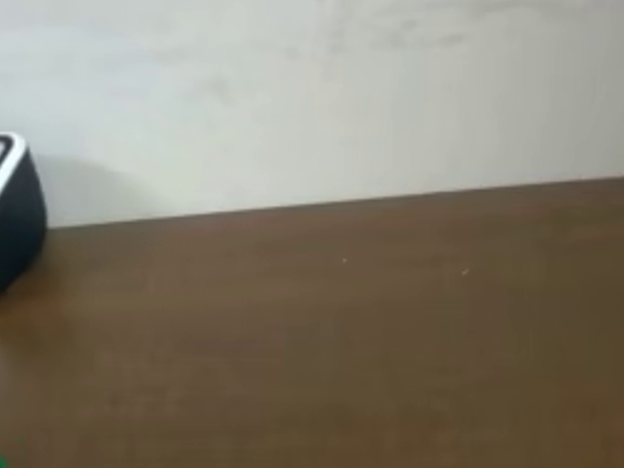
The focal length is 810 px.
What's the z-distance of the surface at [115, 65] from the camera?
around 59.1 centimetres
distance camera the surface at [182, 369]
around 44.6 centimetres
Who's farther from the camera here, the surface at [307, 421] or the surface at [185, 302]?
the surface at [185, 302]
